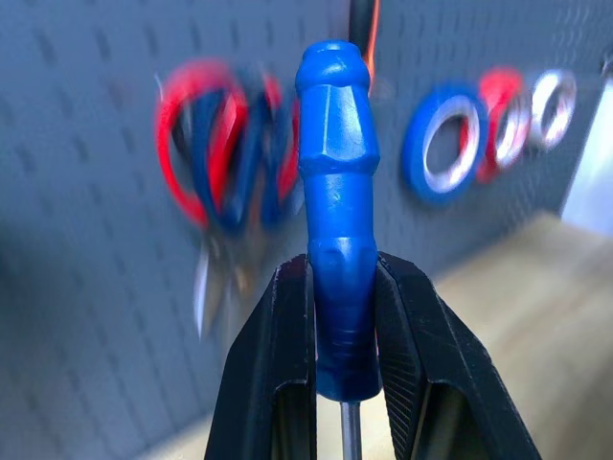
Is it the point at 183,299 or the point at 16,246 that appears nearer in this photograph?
the point at 16,246

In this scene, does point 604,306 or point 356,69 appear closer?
point 356,69

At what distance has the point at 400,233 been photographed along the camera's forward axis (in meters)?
0.397

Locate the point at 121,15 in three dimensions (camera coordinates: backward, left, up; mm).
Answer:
(-187, 94, 110)

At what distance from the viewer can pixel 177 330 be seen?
0.296 m

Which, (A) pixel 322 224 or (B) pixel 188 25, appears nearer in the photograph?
(A) pixel 322 224

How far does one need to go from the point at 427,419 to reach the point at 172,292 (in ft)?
0.801

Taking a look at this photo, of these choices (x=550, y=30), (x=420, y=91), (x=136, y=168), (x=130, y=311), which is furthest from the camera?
(x=550, y=30)

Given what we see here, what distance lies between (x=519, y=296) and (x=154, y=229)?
16.85 inches

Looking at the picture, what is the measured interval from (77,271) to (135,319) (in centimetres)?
5.8

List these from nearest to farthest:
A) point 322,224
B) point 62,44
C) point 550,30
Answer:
point 322,224 < point 62,44 < point 550,30

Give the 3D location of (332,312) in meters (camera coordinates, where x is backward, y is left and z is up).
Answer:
(-0.092, -0.006, -0.019)

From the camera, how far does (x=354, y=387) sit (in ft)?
0.315

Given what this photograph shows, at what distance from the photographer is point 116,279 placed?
246mm

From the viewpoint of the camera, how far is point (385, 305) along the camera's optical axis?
83 mm

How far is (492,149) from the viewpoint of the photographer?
397 millimetres

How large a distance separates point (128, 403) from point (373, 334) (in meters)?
0.287

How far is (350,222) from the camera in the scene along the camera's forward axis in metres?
0.092

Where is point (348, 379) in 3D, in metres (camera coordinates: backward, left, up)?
(-0.095, -0.010, -0.037)

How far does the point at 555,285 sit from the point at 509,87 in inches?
10.22

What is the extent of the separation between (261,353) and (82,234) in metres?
0.201

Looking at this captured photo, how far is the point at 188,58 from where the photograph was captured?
0.692 ft

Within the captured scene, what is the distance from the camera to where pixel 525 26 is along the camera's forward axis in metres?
0.373
